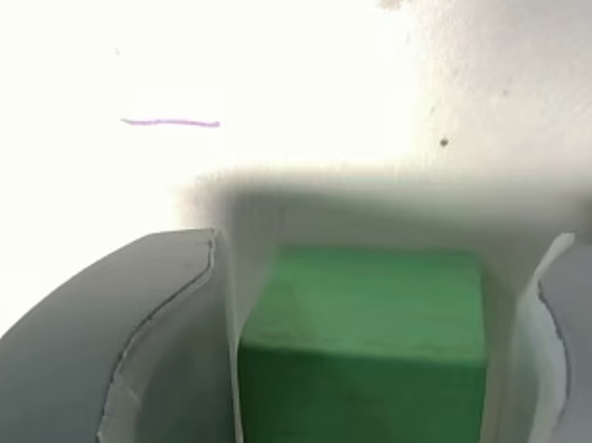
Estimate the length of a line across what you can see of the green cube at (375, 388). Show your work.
Physical size: about 4.0 cm
Opposite edges: (240, 381), (485, 394)
Size in the image = sqrt((485 - 240)^2 + (394 - 381)^2) = 245 px
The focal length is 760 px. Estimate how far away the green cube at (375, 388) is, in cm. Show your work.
Depth = focal length * physical size / size in the image = 760 * 4.0 / 245 = 12.4 cm
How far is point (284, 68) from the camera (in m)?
0.140
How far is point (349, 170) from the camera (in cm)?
14.7
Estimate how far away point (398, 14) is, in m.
0.131
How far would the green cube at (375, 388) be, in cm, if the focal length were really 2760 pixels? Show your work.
Depth = focal length * physical size / size in the image = 2760 * 4.0 / 245 = 45.1 cm
